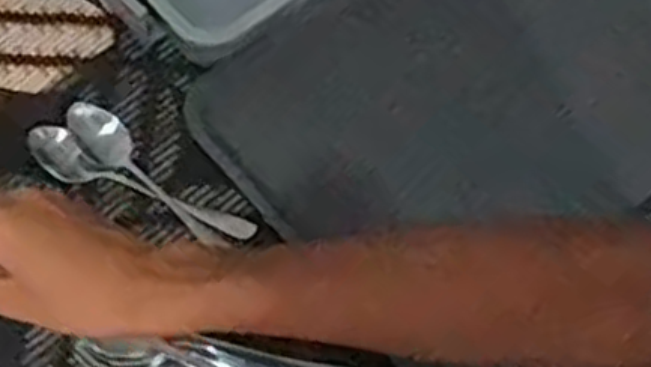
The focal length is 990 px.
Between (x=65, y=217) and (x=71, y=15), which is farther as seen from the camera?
(x=71, y=15)

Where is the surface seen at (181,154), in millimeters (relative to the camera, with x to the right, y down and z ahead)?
(-101, -21, 689)

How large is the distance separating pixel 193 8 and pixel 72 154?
14.2 cm

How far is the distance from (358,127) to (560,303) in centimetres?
29.1

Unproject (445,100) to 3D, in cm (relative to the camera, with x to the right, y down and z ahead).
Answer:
(8.7, -6.1, 72.1)

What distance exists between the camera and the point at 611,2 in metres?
0.762

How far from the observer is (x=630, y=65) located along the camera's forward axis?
74.0cm

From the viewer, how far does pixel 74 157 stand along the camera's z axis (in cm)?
67.8

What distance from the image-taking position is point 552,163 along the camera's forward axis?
28.09 inches

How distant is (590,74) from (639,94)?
38 mm

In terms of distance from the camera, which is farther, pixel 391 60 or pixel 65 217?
pixel 391 60

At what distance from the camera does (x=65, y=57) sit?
0.718 meters

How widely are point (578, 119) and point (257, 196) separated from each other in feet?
0.782

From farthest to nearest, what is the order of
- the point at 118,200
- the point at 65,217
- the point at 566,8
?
the point at 566,8
the point at 118,200
the point at 65,217

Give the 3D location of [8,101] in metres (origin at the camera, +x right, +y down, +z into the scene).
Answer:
(-0.229, -0.059, 0.700)

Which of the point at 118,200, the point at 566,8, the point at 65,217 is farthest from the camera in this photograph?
the point at 566,8

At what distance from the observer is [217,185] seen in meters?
0.685

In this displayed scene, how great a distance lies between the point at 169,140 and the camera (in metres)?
0.692

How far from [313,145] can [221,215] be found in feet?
0.276

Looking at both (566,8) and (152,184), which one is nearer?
(152,184)

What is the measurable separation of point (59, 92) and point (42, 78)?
1.8cm

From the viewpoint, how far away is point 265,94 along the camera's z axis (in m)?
0.709

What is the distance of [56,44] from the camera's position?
72.2cm
